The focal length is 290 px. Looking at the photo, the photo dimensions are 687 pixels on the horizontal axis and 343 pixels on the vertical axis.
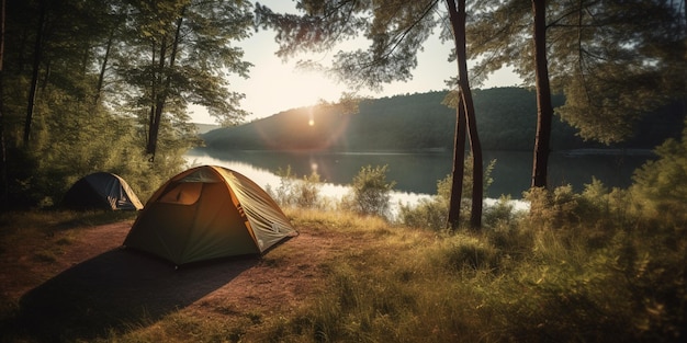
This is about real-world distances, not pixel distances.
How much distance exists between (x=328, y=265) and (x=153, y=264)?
3342 millimetres

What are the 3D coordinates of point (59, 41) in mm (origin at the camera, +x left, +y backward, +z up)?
(9659, -9797, 4447)

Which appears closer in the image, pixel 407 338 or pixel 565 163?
pixel 407 338

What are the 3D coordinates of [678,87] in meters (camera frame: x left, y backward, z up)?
(-8.00, -6.86, 2.02)

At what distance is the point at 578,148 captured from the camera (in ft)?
192

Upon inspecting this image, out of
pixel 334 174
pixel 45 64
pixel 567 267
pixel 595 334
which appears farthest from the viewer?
pixel 334 174

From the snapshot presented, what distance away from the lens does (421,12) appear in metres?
8.22

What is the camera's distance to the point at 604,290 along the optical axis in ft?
6.10

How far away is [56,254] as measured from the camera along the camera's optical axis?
5.62 meters

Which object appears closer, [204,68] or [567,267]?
[567,267]

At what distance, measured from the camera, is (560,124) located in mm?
61500

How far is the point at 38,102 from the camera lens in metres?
10.6

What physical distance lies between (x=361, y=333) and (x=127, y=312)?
10.8 ft

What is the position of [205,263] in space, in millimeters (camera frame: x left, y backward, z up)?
(2664, -5566, -1783)

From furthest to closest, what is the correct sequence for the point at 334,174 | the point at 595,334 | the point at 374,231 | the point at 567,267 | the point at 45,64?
the point at 334,174 → the point at 45,64 → the point at 374,231 → the point at 567,267 → the point at 595,334

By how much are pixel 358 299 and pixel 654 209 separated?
659 centimetres

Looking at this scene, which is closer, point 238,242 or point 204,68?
point 238,242

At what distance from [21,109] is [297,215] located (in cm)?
1028

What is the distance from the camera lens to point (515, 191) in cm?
2816

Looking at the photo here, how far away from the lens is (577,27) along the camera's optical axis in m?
7.61

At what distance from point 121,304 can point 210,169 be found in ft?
9.61

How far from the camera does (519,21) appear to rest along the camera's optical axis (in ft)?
27.0

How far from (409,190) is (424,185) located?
3.60 m
